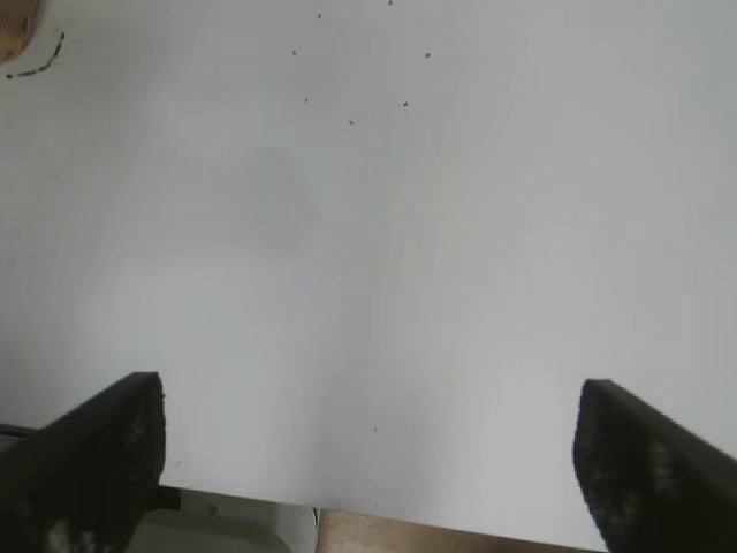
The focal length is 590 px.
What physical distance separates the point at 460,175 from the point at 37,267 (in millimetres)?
279

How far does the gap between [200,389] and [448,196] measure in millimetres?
200

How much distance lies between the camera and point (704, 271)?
37.6cm

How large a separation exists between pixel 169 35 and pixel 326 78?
0.108 meters

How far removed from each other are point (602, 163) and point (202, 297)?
10.72 inches

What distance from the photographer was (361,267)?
0.382m

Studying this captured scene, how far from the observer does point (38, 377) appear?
375mm

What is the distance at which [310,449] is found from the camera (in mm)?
367

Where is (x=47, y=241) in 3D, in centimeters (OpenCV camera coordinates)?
(-21.0, -1.4, 38.6)

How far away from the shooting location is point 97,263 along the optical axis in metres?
0.384

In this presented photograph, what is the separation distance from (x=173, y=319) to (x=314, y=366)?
9.5 centimetres

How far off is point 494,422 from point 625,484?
0.909ft

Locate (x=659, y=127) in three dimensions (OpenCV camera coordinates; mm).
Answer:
(184, -88, 383)

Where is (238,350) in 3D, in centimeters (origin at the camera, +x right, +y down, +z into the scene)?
(-8.5, 5.6, 37.8)

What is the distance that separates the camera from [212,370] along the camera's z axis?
1.232ft

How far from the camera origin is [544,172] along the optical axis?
1.258 feet

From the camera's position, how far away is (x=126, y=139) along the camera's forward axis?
391 millimetres

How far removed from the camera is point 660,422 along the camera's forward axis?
100 mm
